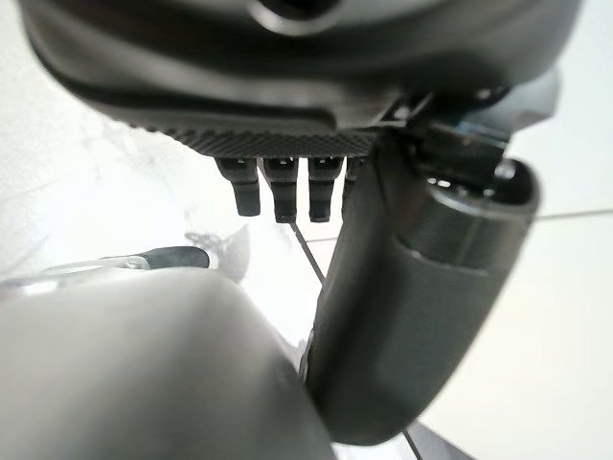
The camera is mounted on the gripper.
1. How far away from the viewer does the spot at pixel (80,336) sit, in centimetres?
Roughly 10.0cm from the viewpoint.
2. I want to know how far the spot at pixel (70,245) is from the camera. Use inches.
Depth: 21.3in.
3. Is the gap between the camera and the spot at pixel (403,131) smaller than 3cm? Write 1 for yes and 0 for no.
0
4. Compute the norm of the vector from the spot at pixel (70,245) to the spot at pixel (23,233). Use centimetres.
It comes to 7.1cm.
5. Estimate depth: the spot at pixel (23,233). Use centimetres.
Close to 51.2cm.
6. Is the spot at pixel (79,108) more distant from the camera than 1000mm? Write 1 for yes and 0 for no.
0
